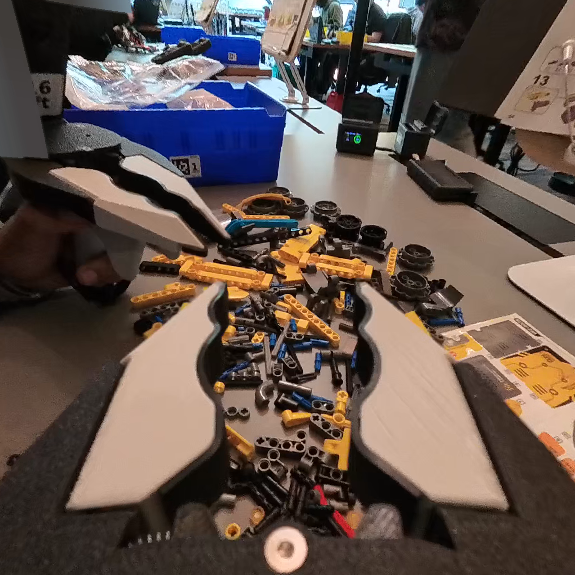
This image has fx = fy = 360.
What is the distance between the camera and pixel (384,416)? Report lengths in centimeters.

7.6 centimeters

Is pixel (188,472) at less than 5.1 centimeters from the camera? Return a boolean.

false

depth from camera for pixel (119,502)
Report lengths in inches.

2.3 inches

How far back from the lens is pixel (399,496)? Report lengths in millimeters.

63 millimeters

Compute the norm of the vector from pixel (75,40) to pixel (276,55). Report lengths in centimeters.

64.3 centimeters

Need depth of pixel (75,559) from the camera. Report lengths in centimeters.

5.1 centimeters

